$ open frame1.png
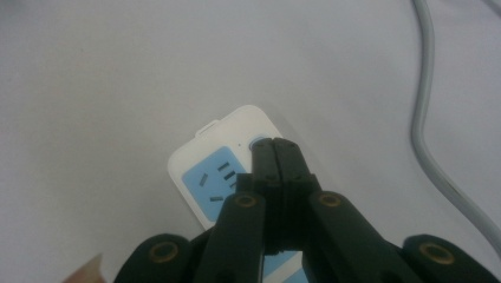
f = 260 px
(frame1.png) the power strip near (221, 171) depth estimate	15.5 centimeters
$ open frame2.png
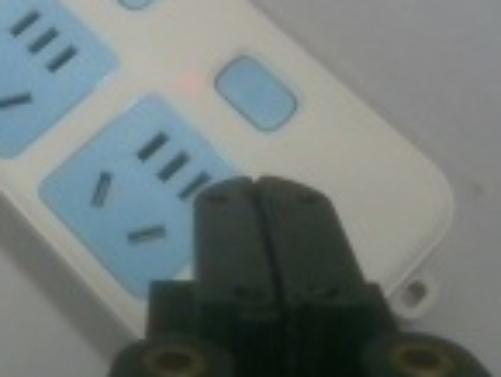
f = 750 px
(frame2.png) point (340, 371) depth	8.3 centimeters
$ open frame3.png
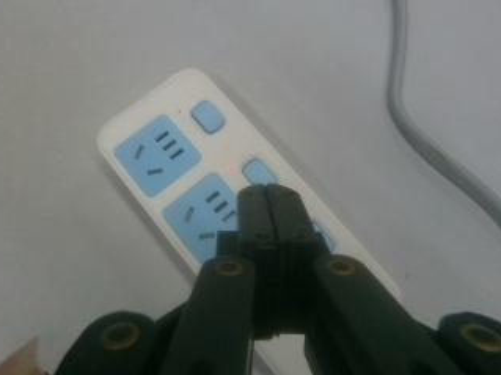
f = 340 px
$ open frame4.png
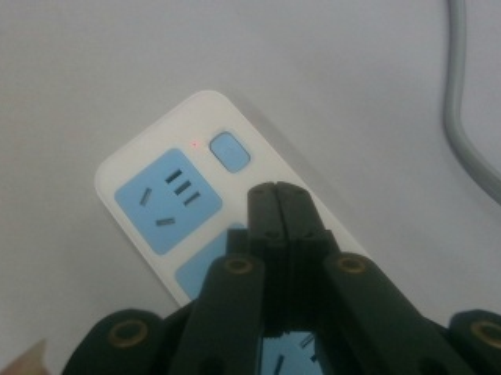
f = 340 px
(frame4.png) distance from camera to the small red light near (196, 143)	14.6 centimeters
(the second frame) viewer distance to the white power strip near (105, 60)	16.5 centimeters
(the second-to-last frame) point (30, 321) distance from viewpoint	17.6 centimeters
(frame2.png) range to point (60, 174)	15.5 centimeters
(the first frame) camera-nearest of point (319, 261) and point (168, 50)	Point (319, 261)
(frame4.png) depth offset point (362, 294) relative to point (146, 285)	-9.7 centimeters
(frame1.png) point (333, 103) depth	19.4 centimeters
